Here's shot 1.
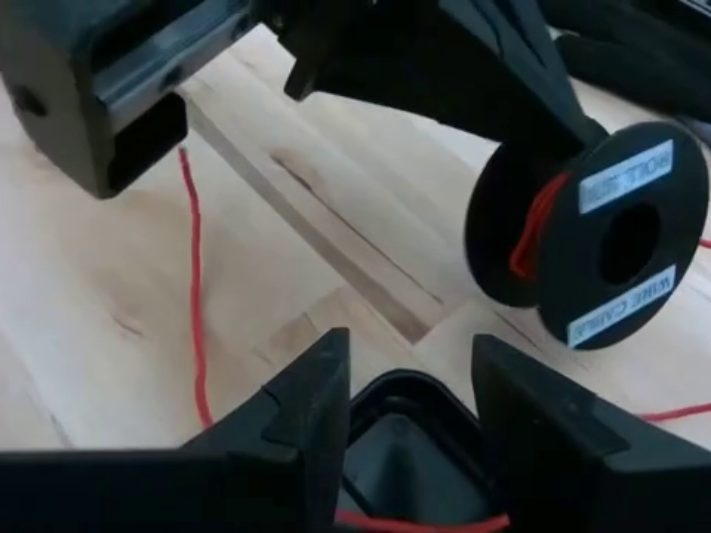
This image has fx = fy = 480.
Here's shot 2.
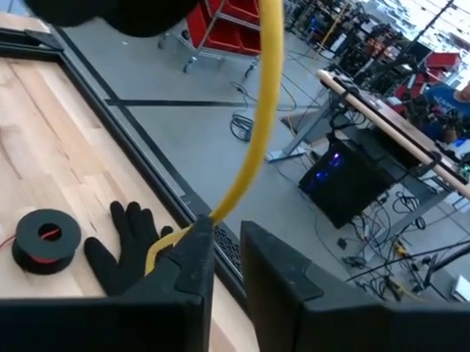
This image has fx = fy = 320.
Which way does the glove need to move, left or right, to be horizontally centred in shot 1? Left.
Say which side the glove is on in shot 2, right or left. Left.
